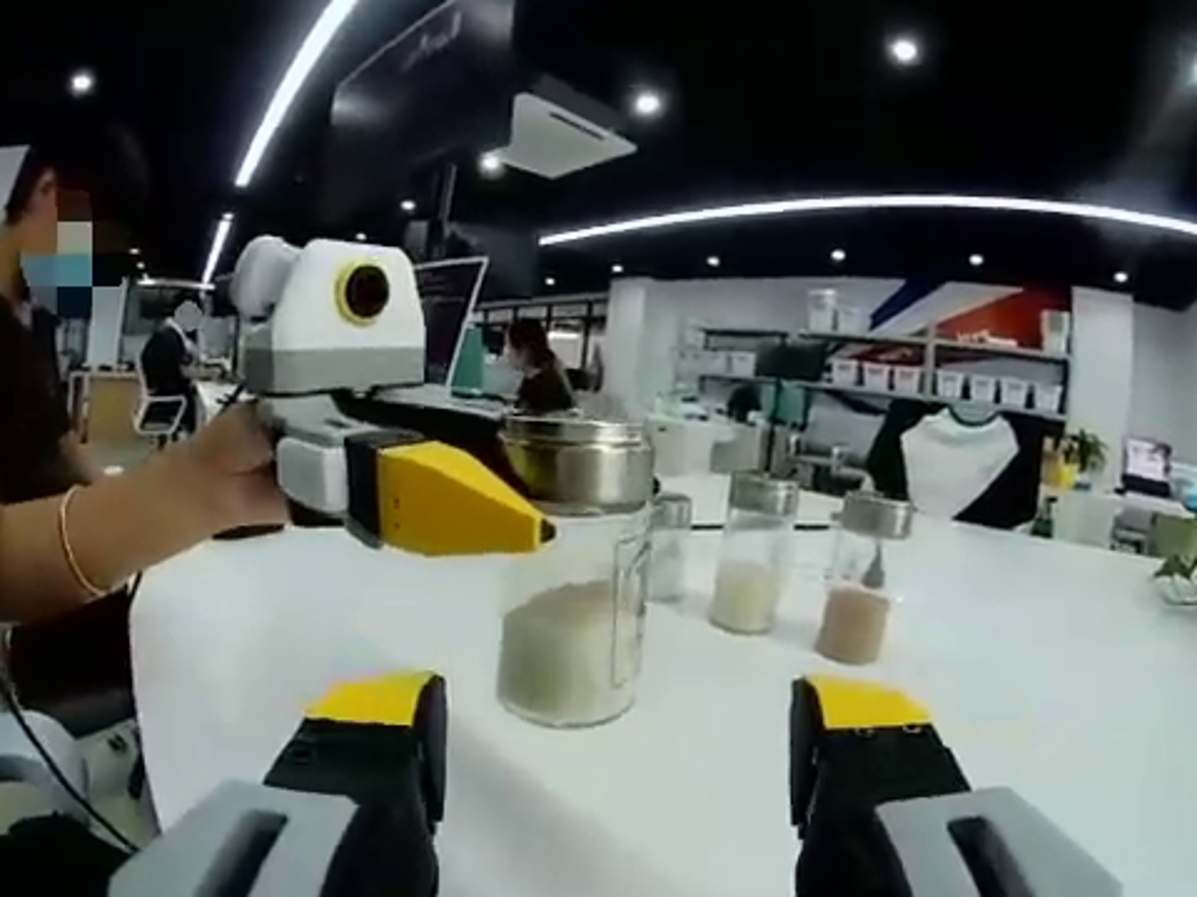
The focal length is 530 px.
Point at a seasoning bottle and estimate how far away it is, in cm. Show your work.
Location: (754, 551)
Opposite edges: (722, 548), (789, 560)
Span in pixels = sqrt((789 - 722)^2 + (560 - 548)^2) = 68 px
True span ≈ 5.3 cm
Distance = focal length * true span / span in pixels = 530 * 5.3 / 68 = 41.3 cm
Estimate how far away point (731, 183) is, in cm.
397.3
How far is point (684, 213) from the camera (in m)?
4.213
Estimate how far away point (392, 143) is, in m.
0.751
